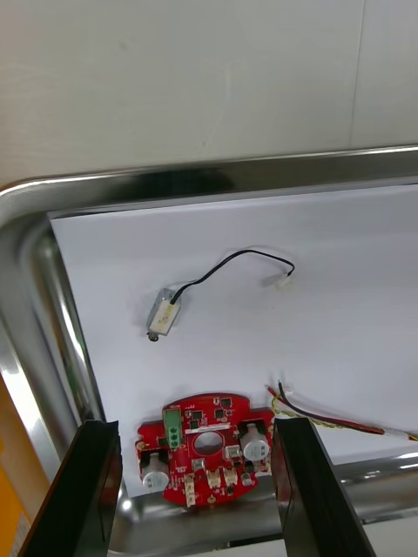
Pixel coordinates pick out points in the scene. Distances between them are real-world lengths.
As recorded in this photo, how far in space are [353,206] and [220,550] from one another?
9.34 inches

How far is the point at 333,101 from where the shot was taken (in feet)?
0.479

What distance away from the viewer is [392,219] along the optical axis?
6.75 inches

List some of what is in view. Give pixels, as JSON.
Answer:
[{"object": "black wire", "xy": [216, 268]}]

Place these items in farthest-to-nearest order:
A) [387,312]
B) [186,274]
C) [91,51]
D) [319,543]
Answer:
[387,312] → [186,274] → [91,51] → [319,543]

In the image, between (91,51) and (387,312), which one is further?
(387,312)

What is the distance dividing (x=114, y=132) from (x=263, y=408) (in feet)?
0.593

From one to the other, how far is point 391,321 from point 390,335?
1.0 cm

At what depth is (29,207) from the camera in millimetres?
122

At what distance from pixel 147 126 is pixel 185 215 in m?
0.041

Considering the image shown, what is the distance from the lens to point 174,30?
0.129m

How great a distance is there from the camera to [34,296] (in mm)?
155

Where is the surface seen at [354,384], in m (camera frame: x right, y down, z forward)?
(0.099, 0.074, 0.219)

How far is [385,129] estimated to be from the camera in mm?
154

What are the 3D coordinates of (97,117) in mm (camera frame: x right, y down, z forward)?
(-42, -63, 139)

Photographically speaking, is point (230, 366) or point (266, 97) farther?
point (230, 366)

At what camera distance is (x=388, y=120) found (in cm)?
15.2

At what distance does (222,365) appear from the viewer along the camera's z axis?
7.84 inches
